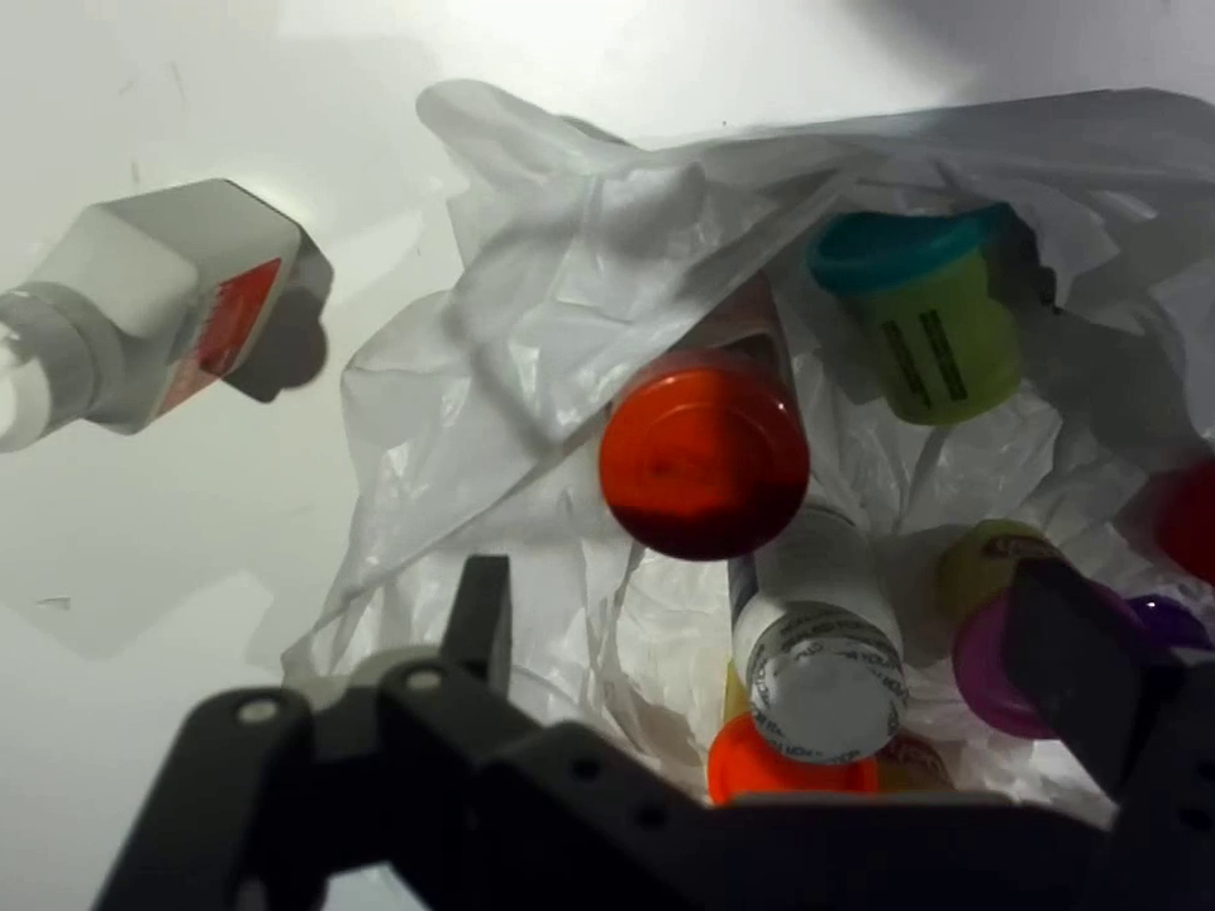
Give me the signed offset of the red-lidded jar from the camera along each of the axes x right, y down, z forward, in cm.
(2.4, -0.1, 18.9)
